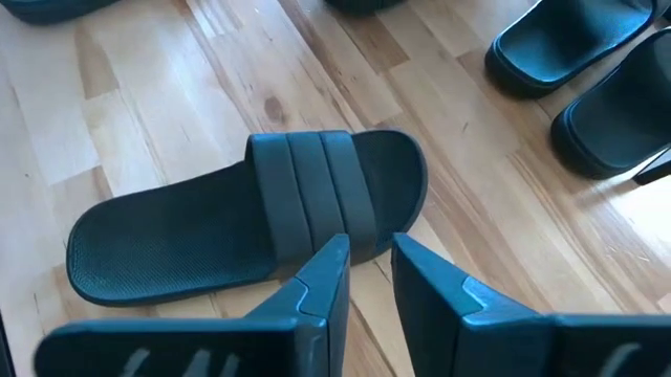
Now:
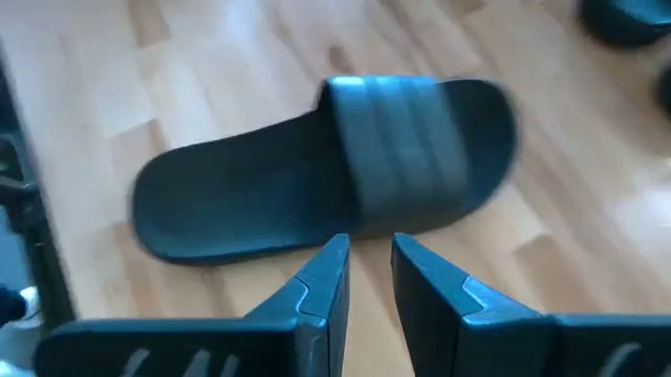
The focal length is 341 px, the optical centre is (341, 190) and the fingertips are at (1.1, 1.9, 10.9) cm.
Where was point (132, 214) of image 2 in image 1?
[71, 259]
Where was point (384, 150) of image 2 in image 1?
[299, 198]
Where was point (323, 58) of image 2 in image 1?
[262, 108]
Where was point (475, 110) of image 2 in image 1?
[390, 157]
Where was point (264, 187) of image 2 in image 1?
[197, 232]
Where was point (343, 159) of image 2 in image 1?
[262, 207]
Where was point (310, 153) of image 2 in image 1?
[240, 199]
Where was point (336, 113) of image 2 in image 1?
[256, 166]
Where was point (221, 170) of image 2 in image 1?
[158, 217]
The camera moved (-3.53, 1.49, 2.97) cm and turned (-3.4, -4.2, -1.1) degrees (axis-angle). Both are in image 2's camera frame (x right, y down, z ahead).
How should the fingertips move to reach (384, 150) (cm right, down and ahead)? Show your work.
Match in image 1: (299, 198)
Lens distortion: small
Without the rotation = (299, 198) rotated by (3.4, 4.2, 1.1) degrees = (324, 177)
Shift in x = 324 − 384 = -60 px
Pixels from centre = 324 − 341 = -17 px
Depth = (focal length × move right − pixels from centre × move ahead) ÷ shift = (341 × (-3.53) − (-17) × 2.97) ÷ (-60) = (-1203.73 − (-50.49)) ÷ (-60) = -1153.24 ÷ (-60) = 19.2 cm
Right of the camera = (x − centre x) × depth ÷ focal length = (384 − 341) × 19.2 ÷ 341 = 2.4 cm
Down from the camera = (y − centre y) × depth ÷ focal length = (150 − 190) × 19.2 ÷ 341 = -2.3 cm
From the fingertips = (right, down, depth) − fingertips = (2.4, -2.3, 19.2) − (1.1, 1.9, 10.9) = (1.3, -4.2, 8.3) cm
Would closing now pinch that exact spot? no
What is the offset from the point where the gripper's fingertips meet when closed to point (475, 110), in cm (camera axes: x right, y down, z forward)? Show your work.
Match in image 1: (390, 157)
Lens distortion: small
Without the rotation = (390, 157) rotated by (3.4, 4.2, 1.1) degrees = (417, 137)
Shift in x = 417 − 475 = -58 px
Pixels from centre = 417 − 341 = 76 px
Depth = (focal length × move right − pixels from centre × move ahead) ÷ shift = (341 × (-3.53) − 76 × 2.97) ÷ (-58) = (-1203.73 − 225.72) ÷ (-58) = -1429.45 ÷ (-58) = 24.6 cm
Right of the camera = (x − centre x) × depth ÷ focal length = (475 − 341) × 24.6 ÷ 341 = 9.7 cm
Down from the camera = (y − centre y) × depth ÷ focal length = (110 − 190) × 24.6 ÷ 341 = -5.8 cm
From the fingertips = (right, down, depth) − fingertips = (9.7, -5.8, 24.6) − (1.1, 1.9, 10.9) = (8.6, -7.7, 13.7) cm
Would closing now pinch that exact spot? no
